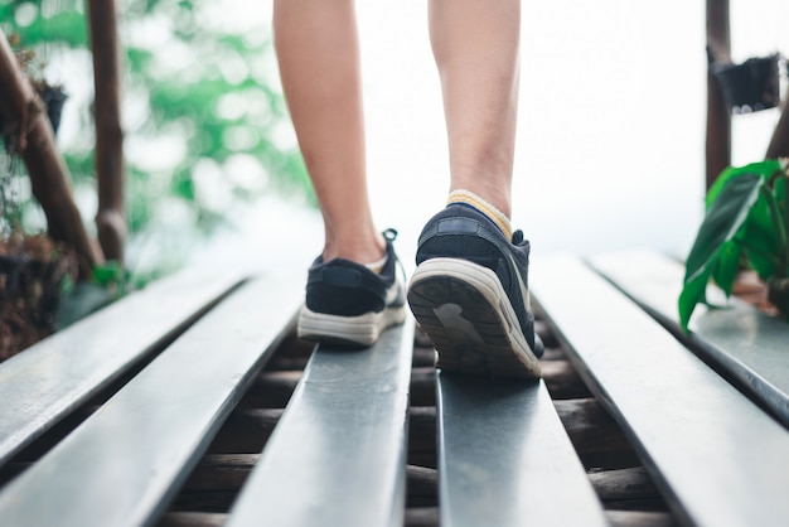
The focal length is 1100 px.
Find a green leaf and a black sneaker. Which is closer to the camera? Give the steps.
Green leaf: at (717, 237), depth ≈ 107.1 cm
Black sneaker: at (475, 295), depth ≈ 83.1 cm
Compare the depths: 83.1 < 107.1
Answer: black sneaker
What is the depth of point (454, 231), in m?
0.85
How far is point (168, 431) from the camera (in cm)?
83.7
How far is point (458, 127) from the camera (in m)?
0.90
